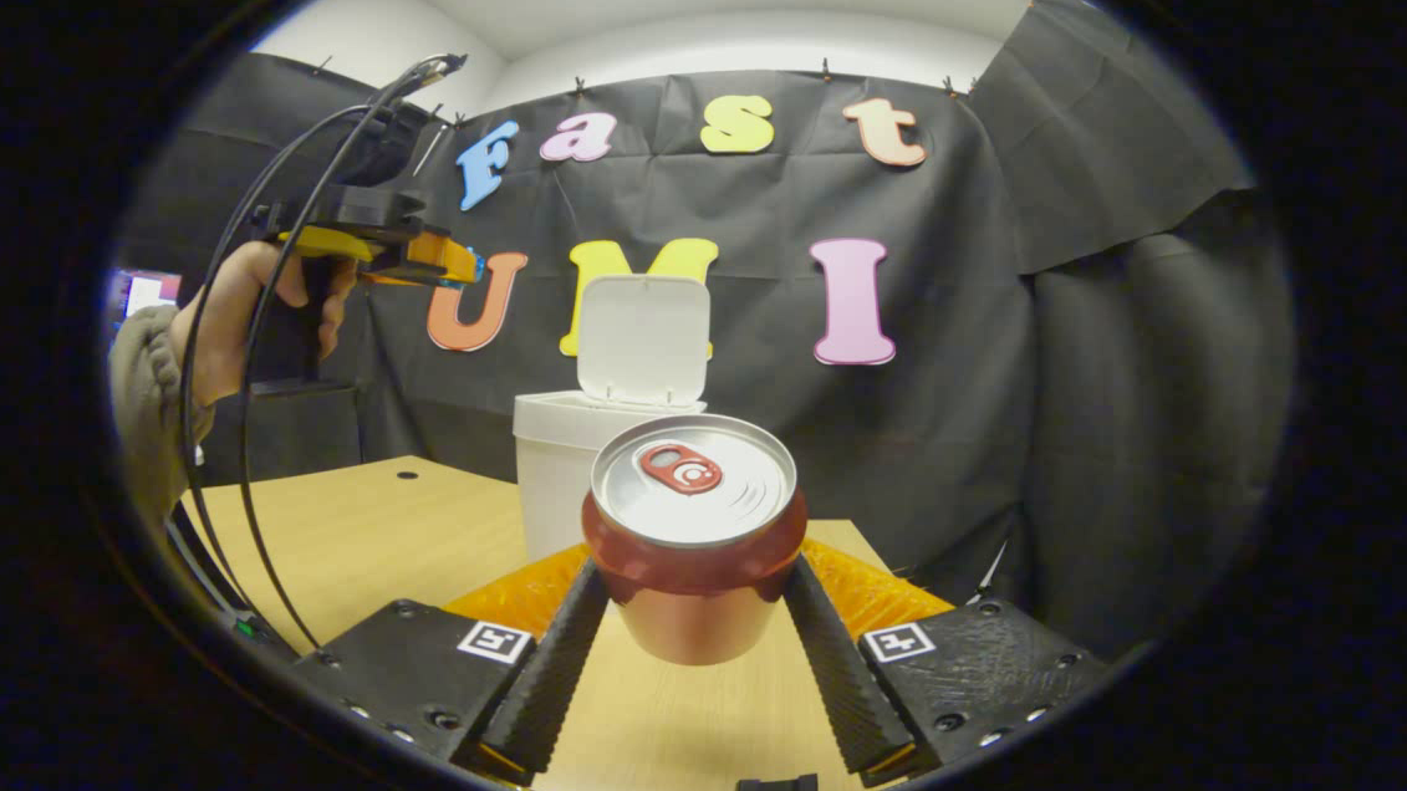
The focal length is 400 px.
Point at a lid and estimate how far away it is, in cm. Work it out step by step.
Position in the image: (642, 310)
Endpoints: (578, 336), (707, 343)
Size in the image = sqrt((707 - 578)^2 + (343 - 336)^2) = 129 px
Actual size: about 19.0 cm
Distance = focal length * actual size / size in the image = 400 * 19.0 / 129 = 58.9 cm
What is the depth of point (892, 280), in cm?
73.0
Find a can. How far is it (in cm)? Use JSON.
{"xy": [692, 515], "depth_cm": 9.8}
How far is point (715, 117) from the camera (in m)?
0.872
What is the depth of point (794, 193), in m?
0.822
